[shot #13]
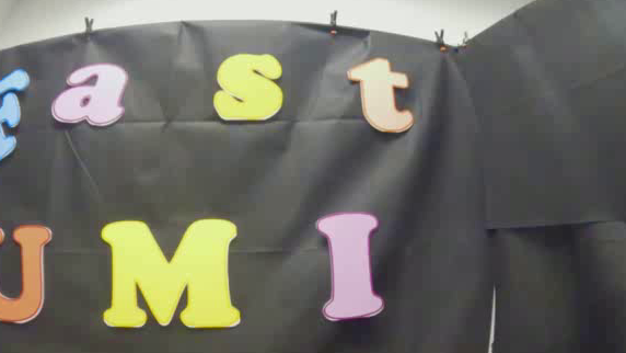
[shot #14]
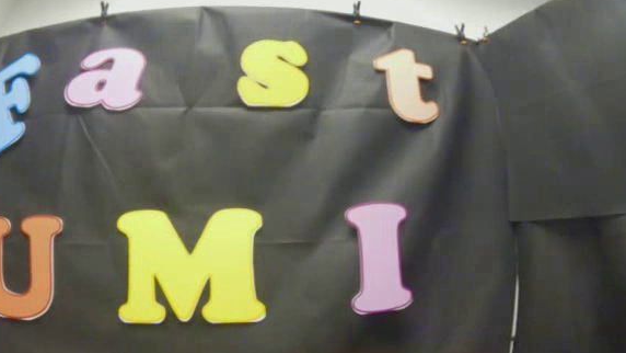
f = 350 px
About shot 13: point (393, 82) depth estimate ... 105.6 centimetres
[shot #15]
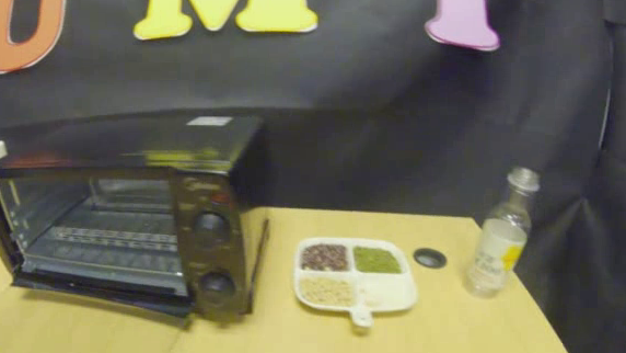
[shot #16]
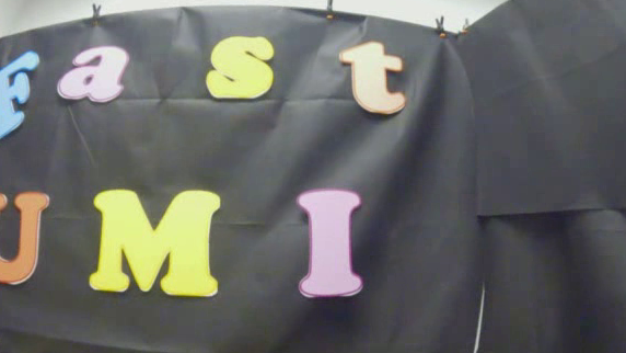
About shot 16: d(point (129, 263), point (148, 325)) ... 19.3 centimetres
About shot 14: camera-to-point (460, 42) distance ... 113.0 centimetres
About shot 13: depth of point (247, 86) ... 95.3 centimetres
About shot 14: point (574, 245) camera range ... 72.7 centimetres
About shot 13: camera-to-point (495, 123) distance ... 98.6 centimetres
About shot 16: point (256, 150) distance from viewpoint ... 94.0 centimetres
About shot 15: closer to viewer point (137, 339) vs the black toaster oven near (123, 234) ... Point (137, 339)
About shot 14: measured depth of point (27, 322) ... 59.0 centimetres
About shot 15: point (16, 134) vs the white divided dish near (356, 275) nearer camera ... The white divided dish near (356, 275)
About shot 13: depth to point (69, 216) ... 75.9 centimetres
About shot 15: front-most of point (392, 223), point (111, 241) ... Point (111, 241)
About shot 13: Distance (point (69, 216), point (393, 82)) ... 103.1 centimetres
